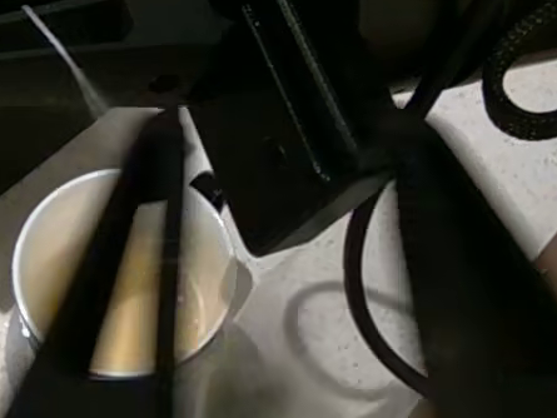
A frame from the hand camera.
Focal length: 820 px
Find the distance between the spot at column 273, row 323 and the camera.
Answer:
about 43.2 cm
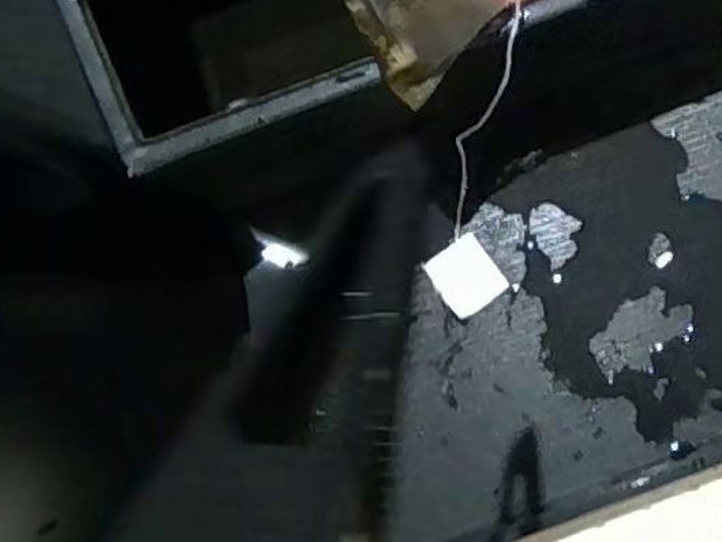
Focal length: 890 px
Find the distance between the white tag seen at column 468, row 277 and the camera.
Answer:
about 25.9 cm
